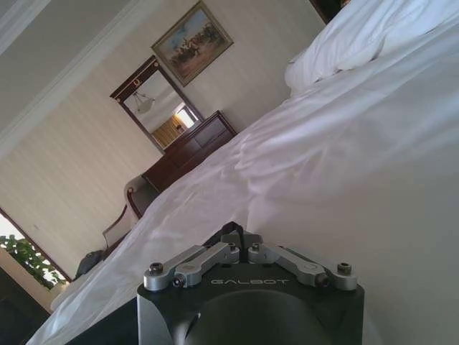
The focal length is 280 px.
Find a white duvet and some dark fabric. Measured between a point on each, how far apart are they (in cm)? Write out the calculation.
White duvet: pixel (345, 174), depth ≈ 25.1 cm
Dark fabric: pixel (93, 258), depth ≈ 345.9 cm
Difference across the image ≈ 203.3 cm
Depth difference = 345.9 − 25.1 = 320.8 cm
Straight-line distance = √(difference across the image² + depth difference²) = √(203.3² + 320.8²) = 379.8 cm
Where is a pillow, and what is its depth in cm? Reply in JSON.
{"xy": [368, 28], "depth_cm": 60.0}
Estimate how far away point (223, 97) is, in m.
3.451
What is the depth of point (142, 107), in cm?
349.8
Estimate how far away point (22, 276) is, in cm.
443.9
